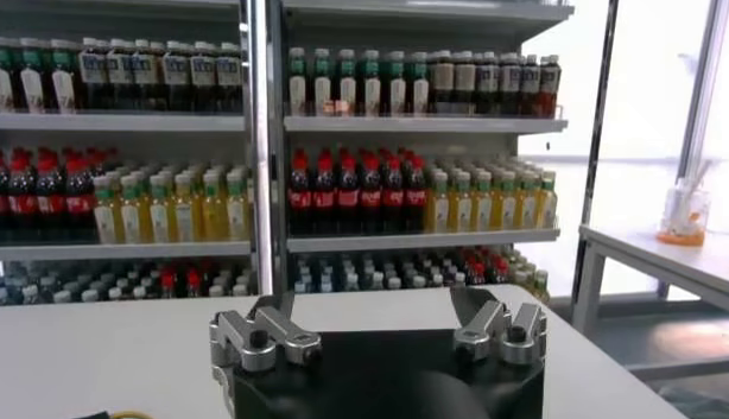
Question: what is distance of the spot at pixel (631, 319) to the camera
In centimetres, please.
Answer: Approx. 210.7 cm

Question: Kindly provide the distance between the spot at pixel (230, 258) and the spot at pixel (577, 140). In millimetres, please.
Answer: Approx. 1605 mm

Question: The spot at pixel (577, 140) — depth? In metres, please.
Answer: Approx. 1.825 m

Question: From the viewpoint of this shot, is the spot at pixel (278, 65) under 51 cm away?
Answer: Nope

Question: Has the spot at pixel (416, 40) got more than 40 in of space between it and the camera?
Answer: Yep

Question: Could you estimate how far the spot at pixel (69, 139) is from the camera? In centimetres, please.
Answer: Approx. 134.9 cm

